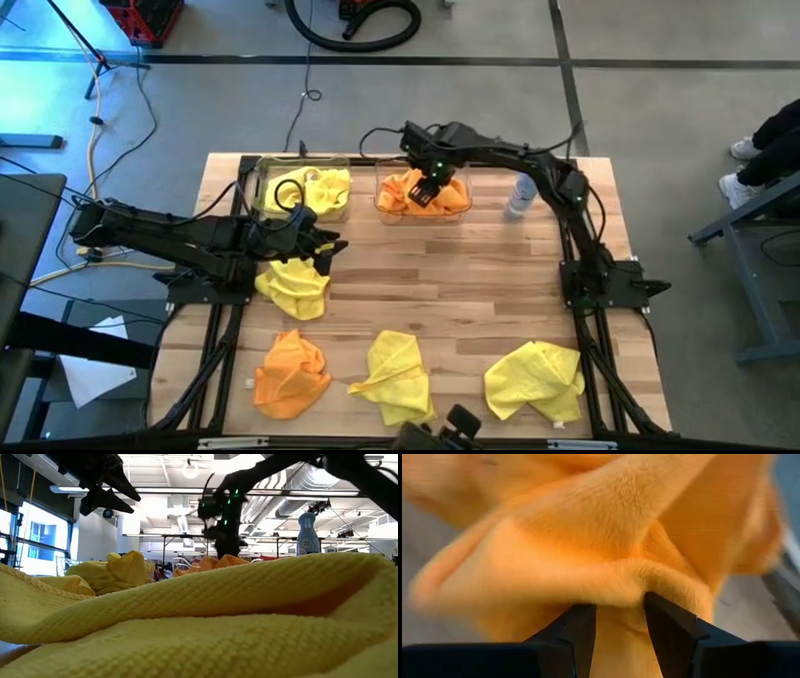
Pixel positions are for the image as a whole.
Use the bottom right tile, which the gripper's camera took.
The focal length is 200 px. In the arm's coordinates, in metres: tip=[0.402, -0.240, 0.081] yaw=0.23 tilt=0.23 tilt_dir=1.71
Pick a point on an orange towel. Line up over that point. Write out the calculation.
Orange towel: pixel (607, 535)
Spot straight below the gripper: (623, 600)
Gap right in the image ≈ -0.009 m
Gap up in the image ≈ 0.035 m
Image right, in the arm's axes = (cos(yaw), sin(yaw)) = (cos(0.23), sin(0.23)) = (0.974, 0.228)
Image up, in the arm's axes = (-sin(yaw), cos(yaw)) = (-0.228, 0.974)
Move = gap right * image right + gap up * image up = -0.009 * (0.974, 0.228) + 0.035 * (-0.228, 0.974) = (-0.017, 0.032) m
New position = tip + move = (0.402, -0.240) + (-0.017, 0.032) = (0.385, -0.208) m
Distance to move = sqrt((-0.017)^2 + 0.032^2) = 0.036 m
Lined up before the move (within 0.02 m)? 0.036 >= 0.02, so no
